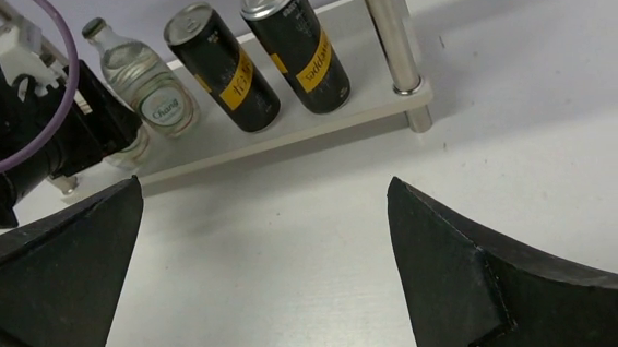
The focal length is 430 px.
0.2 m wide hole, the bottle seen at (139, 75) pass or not Yep
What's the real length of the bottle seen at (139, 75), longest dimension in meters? Around 0.162 m
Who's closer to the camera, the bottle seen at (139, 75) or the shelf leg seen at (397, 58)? The shelf leg
